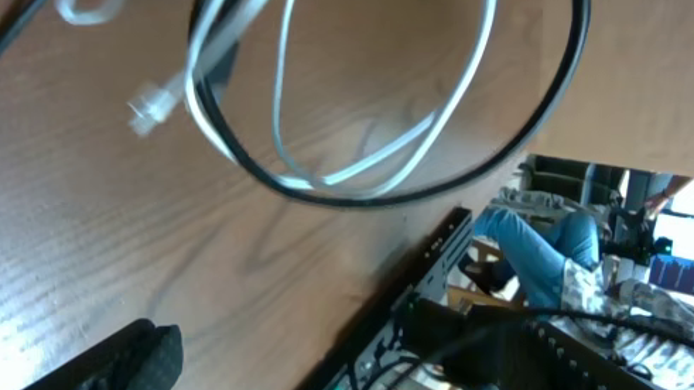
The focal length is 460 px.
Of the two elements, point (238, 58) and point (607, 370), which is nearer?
point (607, 370)

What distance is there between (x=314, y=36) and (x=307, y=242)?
16.9 centimetres

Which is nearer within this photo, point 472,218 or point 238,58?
point 238,58

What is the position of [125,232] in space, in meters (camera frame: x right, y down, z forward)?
(-0.125, 0.021, 0.257)

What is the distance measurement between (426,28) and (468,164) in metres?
0.238

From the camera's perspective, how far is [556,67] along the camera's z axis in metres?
0.831

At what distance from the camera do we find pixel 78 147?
0.227 m

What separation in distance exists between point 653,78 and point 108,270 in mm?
838

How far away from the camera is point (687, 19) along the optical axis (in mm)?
685

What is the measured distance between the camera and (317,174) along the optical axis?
38.6 centimetres

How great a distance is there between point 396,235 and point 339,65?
22.1cm

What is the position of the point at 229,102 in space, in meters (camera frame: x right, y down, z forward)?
(-0.077, -0.060, 0.297)

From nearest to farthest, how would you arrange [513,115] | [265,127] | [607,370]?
1. [607,370]
2. [265,127]
3. [513,115]

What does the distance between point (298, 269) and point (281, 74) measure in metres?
0.164

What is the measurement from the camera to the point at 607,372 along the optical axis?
0.245ft

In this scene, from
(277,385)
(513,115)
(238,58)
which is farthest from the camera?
(513,115)

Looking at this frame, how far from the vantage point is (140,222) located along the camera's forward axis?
0.867ft

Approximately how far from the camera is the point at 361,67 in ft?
1.326

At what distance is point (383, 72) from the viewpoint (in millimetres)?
436

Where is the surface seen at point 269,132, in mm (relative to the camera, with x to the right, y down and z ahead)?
(-57, -46, 332)

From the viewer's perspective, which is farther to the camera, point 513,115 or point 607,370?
point 513,115

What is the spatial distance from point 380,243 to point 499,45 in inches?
14.29

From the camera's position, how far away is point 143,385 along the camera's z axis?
84mm
